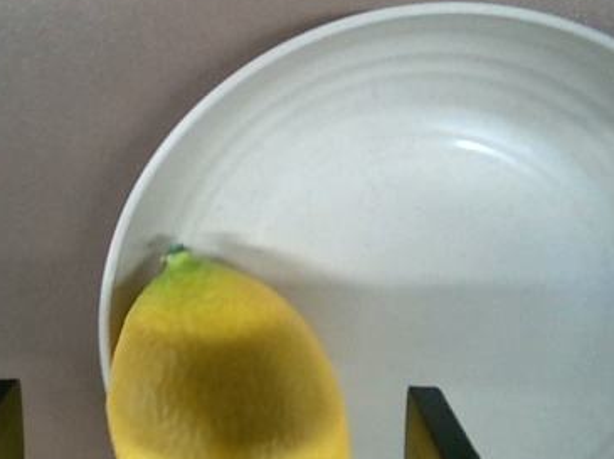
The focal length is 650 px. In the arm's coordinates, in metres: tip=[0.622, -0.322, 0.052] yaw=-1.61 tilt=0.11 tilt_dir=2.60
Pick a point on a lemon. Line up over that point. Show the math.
Lemon: at (222, 406)
Spot straight below the gripper: (215, 416)
Error right in the image ≈ 0.003 m
Error up in the image ≈ 0.005 m
Image right, in the arm's axes = (cos(yaw), sin(yaw)) = (cos(-1.61), sin(-1.61)) = (-0.039, -0.999)
Image up, in the arm's axes = (-sin(yaw), cos(yaw)) = (0.999, -0.039)
Move = error right × image right + error up × image up = 0.003 × (-0.039, -0.999) + 0.005 × (0.999, -0.039) = (0.005, -0.003) m
New position = tip + move = (0.622, -0.322) + (0.005, -0.003) = (0.627, -0.325) m
Distance to move = √(0.005² + (-0.003)²) = 0.006 m
Lined up already (within 0.02 m)? 0.006 < 0.02, so yes
